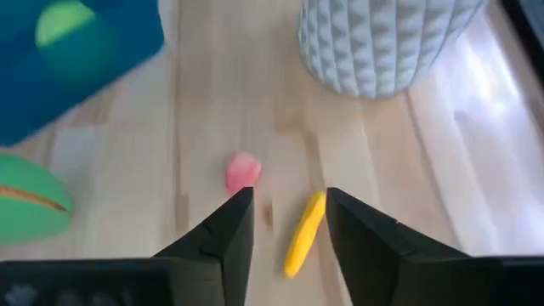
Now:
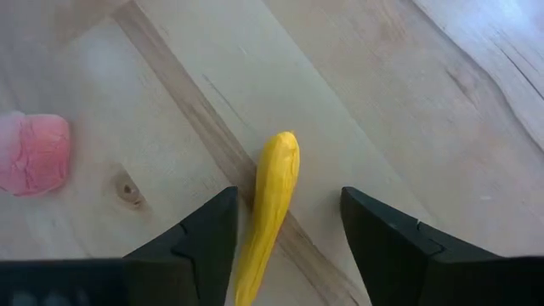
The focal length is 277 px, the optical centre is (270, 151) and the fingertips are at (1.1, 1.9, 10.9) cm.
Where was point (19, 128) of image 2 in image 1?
[250, 164]
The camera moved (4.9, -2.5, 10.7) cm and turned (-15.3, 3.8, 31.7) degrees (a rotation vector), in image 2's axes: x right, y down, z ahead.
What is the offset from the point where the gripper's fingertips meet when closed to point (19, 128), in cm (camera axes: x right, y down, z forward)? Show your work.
Match in image 1: (250, 164)
Lens distortion: small
Without the rotation = (250, 164) rotated by (15.3, -3.8, -31.7) degrees = (221, 107)
Parallax in x = 221 - 19 = 202 px
Pixels from centre = 221 - 270 = -49 px
Depth = (focal length * move right - pixels from centre * move ahead) / parallax = (277 * 4.9 - (-49) * 10.7) / 202 = (1357.3 - (-524.3)) / 202 = 1881.6 / 202 = 9.3 cm
Right of the camera = (x - centre x) * depth / focal length = (19 - 270) * 9.3 / 277 = -8.4 cm
Down from the camera = (y - centre y) * depth / focal length = (128 - 151) * 9.3 / 277 = -0.8 cm
From the fingertips = (right, down, depth) - fingertips = (-8.4, -0.8, 9.3) - (1.1, 1.9, 10.9) = (-9.5, -2.7, -1.6) cm
Between the fingers? no
